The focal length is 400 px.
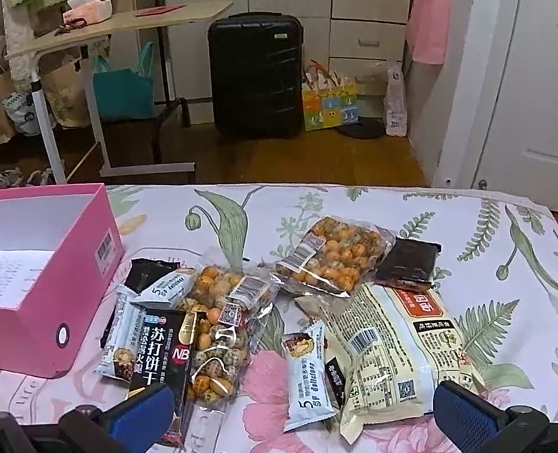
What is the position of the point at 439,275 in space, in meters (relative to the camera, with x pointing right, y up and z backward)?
(0.192, -0.055, -0.460)

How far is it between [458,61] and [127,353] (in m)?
1.25

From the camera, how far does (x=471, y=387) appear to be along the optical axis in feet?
1.00

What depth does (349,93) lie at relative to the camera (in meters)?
1.76

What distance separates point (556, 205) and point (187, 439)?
1.58 meters

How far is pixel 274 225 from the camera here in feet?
1.80

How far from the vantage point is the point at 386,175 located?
4.967 ft

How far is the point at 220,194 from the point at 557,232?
0.55 metres

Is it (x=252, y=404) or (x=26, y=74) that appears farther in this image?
(x=26, y=74)

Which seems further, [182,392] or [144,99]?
[144,99]

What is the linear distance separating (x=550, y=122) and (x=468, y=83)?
33.9cm

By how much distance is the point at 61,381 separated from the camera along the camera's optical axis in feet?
1.15

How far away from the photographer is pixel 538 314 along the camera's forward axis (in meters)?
0.40

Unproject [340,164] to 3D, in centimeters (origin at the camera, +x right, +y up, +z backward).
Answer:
(23.6, 24.4, -157.1)

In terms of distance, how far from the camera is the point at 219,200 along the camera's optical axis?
605mm

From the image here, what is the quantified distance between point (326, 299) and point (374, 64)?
1.61 meters

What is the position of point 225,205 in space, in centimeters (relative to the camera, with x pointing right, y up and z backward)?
(-7.8, 3.1, -59.2)

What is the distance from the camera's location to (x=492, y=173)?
4.326 feet

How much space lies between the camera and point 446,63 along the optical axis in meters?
1.25

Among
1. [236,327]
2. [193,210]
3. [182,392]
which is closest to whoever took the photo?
[182,392]

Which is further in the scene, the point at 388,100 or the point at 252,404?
the point at 388,100

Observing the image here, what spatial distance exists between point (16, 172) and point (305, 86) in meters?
1.31

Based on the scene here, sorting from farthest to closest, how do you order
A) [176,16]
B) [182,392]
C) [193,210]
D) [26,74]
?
[26,74] > [176,16] > [193,210] > [182,392]
